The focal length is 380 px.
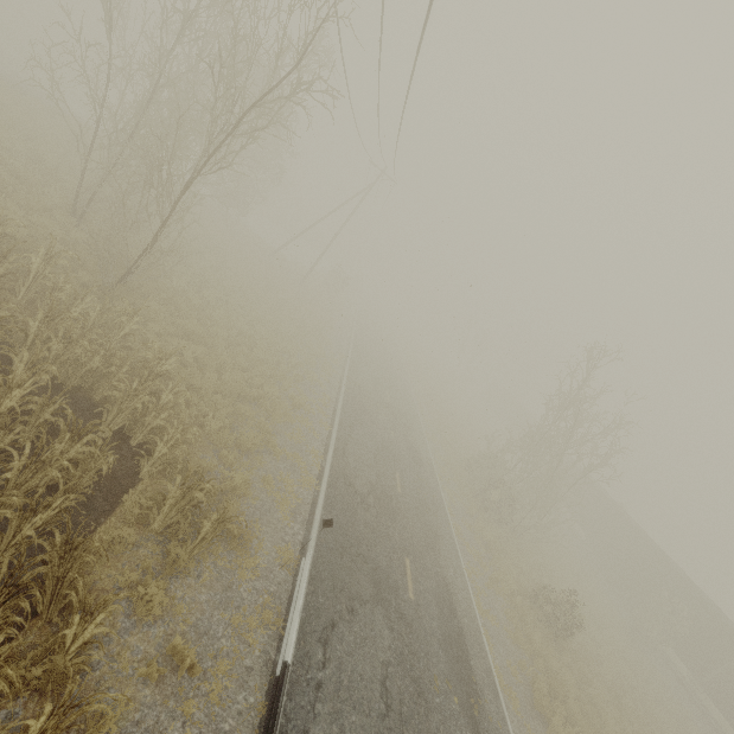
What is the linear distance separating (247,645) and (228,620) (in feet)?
1.85

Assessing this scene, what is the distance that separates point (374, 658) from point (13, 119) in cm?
2376

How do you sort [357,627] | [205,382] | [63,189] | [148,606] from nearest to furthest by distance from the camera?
[148,606], [357,627], [205,382], [63,189]

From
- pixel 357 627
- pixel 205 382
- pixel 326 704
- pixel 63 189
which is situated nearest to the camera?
pixel 326 704

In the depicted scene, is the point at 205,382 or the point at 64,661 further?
the point at 205,382

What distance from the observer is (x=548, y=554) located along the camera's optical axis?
26.3m

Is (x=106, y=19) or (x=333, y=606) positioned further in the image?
(x=106, y=19)

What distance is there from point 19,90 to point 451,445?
32.8 meters

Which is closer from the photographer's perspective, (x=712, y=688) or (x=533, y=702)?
(x=533, y=702)

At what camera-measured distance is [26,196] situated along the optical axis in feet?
41.3

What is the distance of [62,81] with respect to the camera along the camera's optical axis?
1165 inches

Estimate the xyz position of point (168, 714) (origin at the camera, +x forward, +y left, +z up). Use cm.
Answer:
(562, 288, -505)

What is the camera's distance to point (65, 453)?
6666mm

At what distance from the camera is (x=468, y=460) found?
26085 millimetres

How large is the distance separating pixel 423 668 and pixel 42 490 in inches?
365

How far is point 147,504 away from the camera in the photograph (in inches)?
295

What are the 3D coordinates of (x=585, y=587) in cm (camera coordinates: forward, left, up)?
(2615, -1503, -1513)

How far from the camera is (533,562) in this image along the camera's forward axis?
21.9 meters
